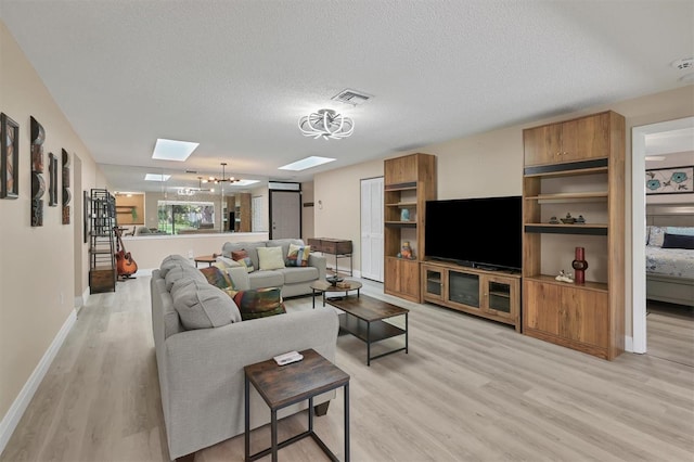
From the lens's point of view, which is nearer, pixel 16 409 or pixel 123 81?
pixel 16 409

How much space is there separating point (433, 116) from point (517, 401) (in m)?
2.91

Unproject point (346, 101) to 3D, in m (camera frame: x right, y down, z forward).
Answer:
(-0.01, -1.28, 3.26)

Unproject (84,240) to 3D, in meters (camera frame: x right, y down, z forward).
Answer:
(-4.15, 0.15, 5.21)

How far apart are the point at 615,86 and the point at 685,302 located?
3.29 metres

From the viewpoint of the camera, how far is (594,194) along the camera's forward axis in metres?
3.23

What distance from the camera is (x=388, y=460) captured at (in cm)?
179

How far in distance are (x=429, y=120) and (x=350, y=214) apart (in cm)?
362

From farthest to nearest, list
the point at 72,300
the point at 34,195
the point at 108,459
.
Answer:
the point at 72,300, the point at 34,195, the point at 108,459

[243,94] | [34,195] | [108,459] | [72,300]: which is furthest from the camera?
[72,300]

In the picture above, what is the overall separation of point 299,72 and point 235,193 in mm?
6758

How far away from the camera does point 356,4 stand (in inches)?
70.2

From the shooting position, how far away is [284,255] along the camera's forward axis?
5641 millimetres

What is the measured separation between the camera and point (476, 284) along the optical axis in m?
4.26

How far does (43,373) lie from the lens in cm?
270

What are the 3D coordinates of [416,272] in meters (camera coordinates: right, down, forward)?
(1.06, 0.63, 5.00)

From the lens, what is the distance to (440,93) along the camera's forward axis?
10.1ft

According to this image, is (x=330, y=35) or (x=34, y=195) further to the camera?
(x=34, y=195)

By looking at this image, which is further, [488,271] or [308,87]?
[488,271]

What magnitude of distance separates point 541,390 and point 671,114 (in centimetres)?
274

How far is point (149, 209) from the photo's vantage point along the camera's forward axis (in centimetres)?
809

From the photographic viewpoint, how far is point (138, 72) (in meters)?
2.59

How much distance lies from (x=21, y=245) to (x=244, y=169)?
565 centimetres
